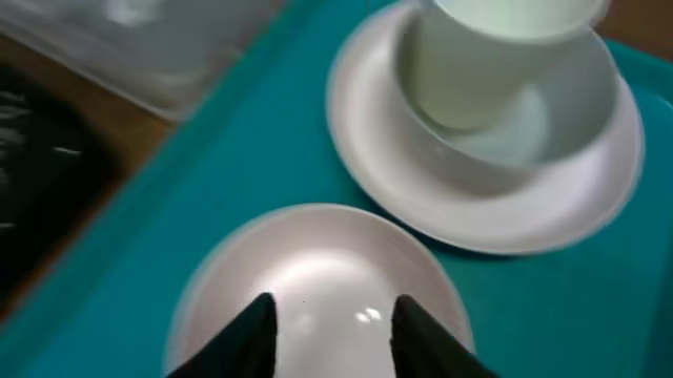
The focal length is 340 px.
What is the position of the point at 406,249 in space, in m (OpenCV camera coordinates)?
(0.036, 0.031, 0.169)

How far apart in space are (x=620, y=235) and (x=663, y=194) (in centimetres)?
4.2

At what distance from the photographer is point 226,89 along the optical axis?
0.231 meters

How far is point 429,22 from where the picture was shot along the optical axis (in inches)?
6.13

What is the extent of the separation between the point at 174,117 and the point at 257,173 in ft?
0.242

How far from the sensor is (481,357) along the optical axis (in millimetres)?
177

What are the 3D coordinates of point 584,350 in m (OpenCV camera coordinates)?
(0.132, 0.086, 0.178)

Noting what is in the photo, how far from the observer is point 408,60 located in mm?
190

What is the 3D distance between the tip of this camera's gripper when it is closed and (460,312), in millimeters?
82

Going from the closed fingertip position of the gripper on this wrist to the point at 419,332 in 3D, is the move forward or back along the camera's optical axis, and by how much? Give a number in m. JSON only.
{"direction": "back", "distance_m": 0.025}

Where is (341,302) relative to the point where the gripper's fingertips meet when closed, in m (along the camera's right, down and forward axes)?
(0.004, 0.028, 0.090)

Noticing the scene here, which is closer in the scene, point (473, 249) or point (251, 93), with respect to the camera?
point (473, 249)

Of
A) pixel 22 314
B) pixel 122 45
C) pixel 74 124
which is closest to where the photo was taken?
pixel 22 314

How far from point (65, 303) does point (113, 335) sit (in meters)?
0.032

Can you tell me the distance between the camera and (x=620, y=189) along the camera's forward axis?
0.189 metres

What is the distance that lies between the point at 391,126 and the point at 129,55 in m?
0.201

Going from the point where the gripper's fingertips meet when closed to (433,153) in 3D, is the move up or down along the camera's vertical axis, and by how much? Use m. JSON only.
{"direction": "up", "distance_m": 0.054}

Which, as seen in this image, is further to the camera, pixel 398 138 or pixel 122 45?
pixel 122 45

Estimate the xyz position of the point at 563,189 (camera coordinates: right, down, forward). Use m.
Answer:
(0.132, 0.001, 0.195)

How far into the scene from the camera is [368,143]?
0.209 metres

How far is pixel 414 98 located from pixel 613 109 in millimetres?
99

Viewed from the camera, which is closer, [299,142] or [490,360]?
[490,360]

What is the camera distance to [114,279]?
19.5 centimetres

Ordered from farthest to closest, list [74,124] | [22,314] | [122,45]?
[122,45] → [74,124] → [22,314]

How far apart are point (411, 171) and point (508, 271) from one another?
0.078m

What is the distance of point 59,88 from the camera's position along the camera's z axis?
0.808ft

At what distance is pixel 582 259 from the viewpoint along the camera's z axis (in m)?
0.194
